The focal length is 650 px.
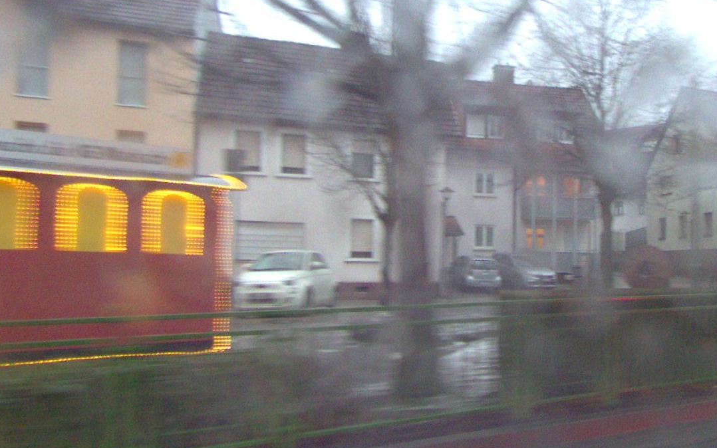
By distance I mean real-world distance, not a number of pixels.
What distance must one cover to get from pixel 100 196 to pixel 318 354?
307 centimetres

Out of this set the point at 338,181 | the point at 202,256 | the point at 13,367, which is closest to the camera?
the point at 13,367

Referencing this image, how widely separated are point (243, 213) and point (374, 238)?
4.86m

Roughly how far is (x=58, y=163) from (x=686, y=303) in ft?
22.9

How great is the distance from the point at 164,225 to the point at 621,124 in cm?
1560

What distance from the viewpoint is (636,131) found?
51.9 ft

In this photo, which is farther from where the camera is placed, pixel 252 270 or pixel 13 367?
pixel 252 270

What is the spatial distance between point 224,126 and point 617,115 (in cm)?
1340

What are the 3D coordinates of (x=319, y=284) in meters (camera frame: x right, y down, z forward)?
(-0.89, 1.41, 15.85)

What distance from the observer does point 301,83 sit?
7541 millimetres

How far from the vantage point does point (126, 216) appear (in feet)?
24.7

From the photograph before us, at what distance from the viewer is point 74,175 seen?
24.0 feet

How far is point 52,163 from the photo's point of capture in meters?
7.77

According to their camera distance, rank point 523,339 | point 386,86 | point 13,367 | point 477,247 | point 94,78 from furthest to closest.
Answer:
point 477,247, point 94,78, point 13,367, point 386,86, point 523,339

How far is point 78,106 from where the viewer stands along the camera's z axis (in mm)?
22666

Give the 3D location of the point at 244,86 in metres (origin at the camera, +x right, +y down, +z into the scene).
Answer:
(-1.23, -1.45, 7.47)

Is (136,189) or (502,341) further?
(136,189)

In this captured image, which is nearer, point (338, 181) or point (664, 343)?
point (664, 343)

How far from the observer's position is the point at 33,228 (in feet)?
23.3

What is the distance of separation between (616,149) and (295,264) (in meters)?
9.82

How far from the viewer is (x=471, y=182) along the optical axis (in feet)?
111

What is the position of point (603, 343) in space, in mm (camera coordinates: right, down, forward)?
(2240, 1044, 5738)

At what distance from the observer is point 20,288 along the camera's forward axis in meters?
7.03
